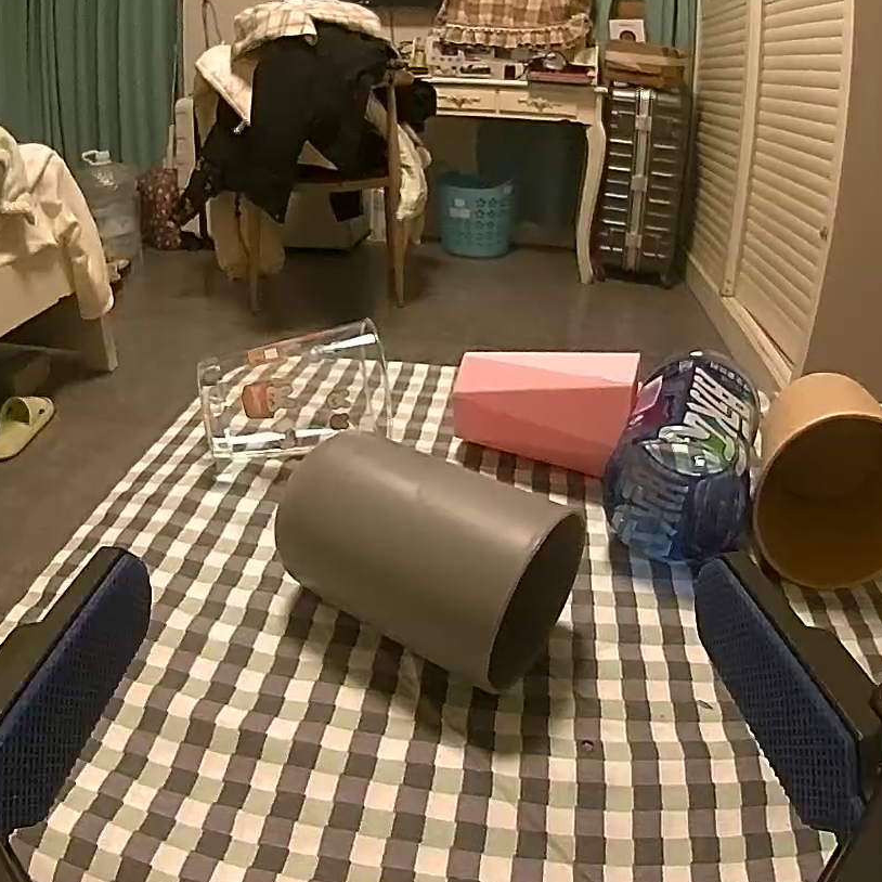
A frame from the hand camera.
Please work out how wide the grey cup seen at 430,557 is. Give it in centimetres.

6.5 centimetres

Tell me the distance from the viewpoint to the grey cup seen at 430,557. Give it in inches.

8.1 inches

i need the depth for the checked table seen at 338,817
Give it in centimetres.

16.8 centimetres

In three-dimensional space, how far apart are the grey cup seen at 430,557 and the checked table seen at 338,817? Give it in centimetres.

8.9 centimetres

